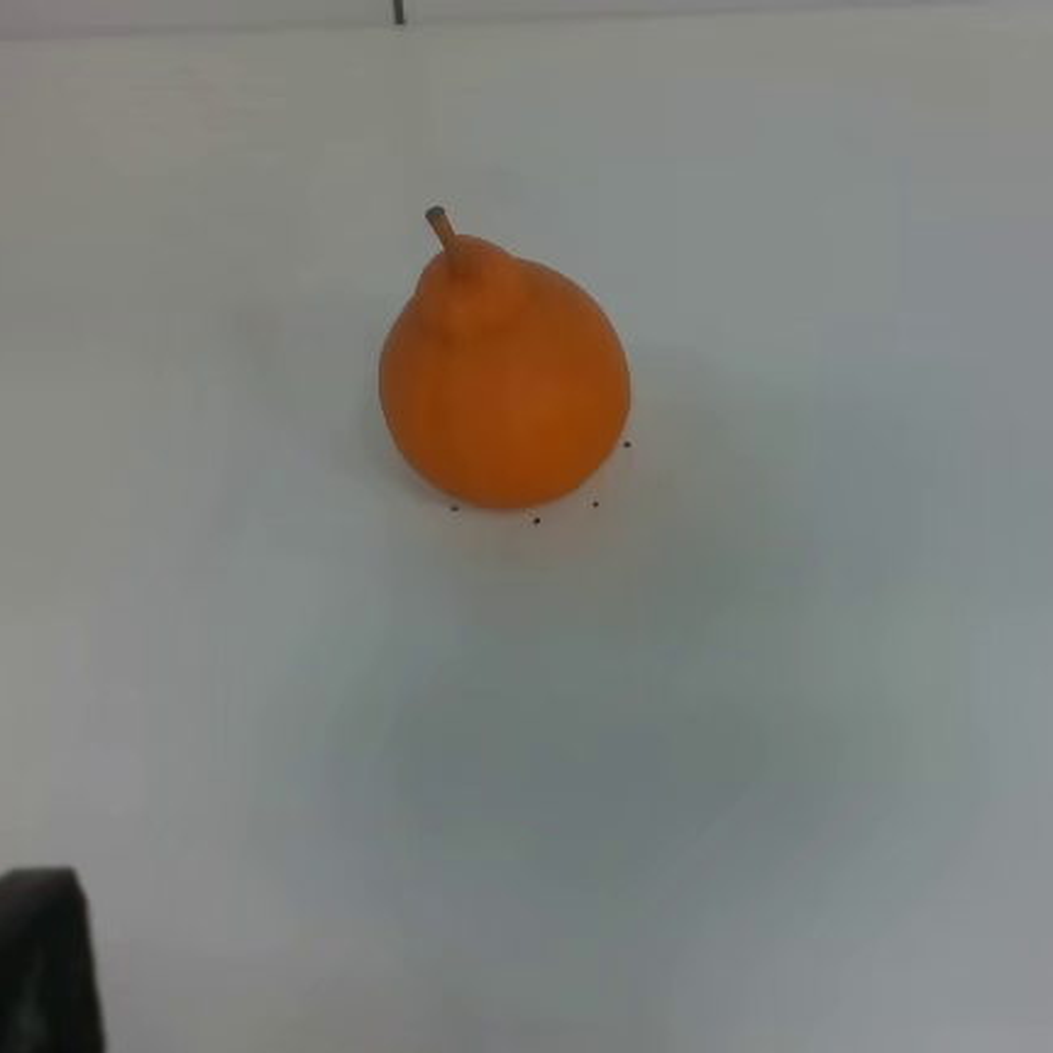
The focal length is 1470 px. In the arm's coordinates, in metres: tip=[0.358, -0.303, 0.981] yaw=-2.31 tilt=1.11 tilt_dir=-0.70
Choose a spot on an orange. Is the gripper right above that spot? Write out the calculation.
Orange: pixel (506, 387)
Going straight down, the gripper lands: below the picture
Error right in the picture ≈ -0.044 m
Error up in the picture ≈ 0.290 m
Picture right, in the arm's axes = (cos(yaw), sin(yaw)) = (cos(-2.31), sin(-2.31)) = (-0.674, -0.739)
Picture up, in the arm's axes = (-sin(yaw), cos(yaw)) = (0.739, -0.674)
Move = error right × picture right + error up × picture up = -0.044 × (-0.674, -0.739) + 0.290 × (0.739, -0.674) = (0.244, -0.163) m
New position = tip + move = (0.358, -0.303) + (0.244, -0.163) = (0.602, -0.466) m
Distance to move = √(0.244² + (-0.163)²) = 0.293 m
Lined up (within 0.02 m)? 0.293 ≥ 0.02, so no
